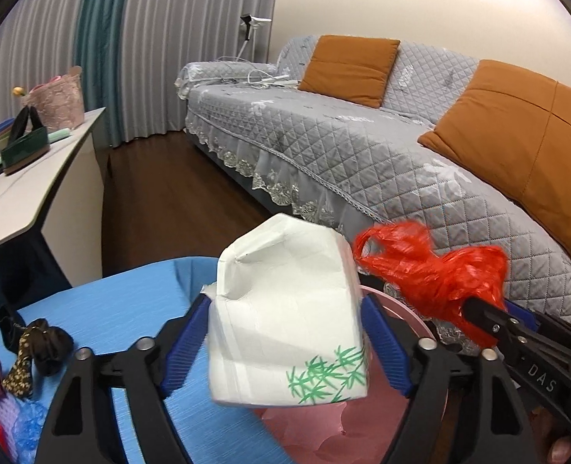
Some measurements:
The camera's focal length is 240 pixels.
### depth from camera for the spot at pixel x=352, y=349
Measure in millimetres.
Approx. 94 millimetres

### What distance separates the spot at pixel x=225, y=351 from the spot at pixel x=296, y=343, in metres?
Approx. 0.035 metres

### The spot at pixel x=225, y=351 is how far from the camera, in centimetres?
Approx. 10.1 centimetres

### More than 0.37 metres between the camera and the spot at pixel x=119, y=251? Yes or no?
Yes

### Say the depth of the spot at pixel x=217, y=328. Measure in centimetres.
Approx. 10.4 centimetres

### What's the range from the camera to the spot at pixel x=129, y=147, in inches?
Approx. 58.4 inches

